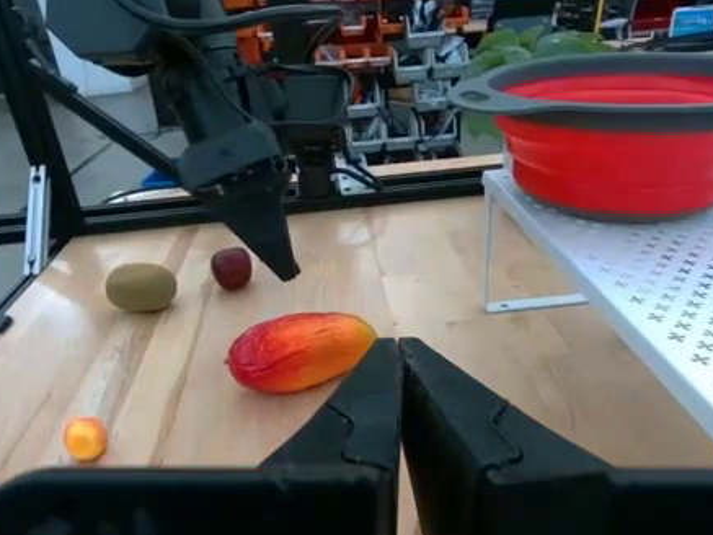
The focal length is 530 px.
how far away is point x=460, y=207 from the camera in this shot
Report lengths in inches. approx. 29.1 inches
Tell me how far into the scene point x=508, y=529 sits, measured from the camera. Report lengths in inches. approx. 2.0 inches
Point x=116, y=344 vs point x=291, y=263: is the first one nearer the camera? nope
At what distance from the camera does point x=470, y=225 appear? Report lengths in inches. approx. 26.9 inches
